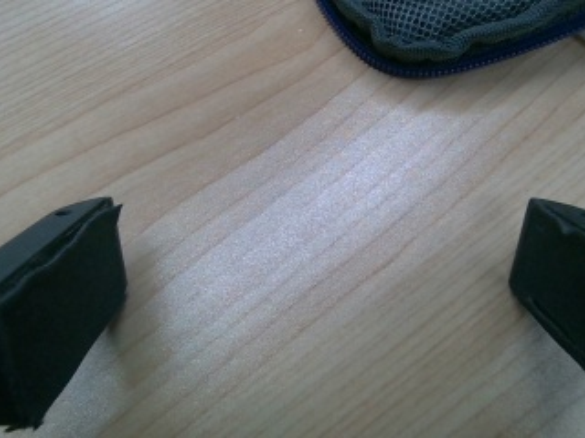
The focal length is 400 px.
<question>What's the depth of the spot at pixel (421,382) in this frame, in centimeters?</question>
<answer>9.1 cm.</answer>
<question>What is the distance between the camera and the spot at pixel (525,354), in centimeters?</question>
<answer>9.3 cm.</answer>
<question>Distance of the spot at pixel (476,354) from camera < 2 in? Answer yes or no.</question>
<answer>No.</answer>
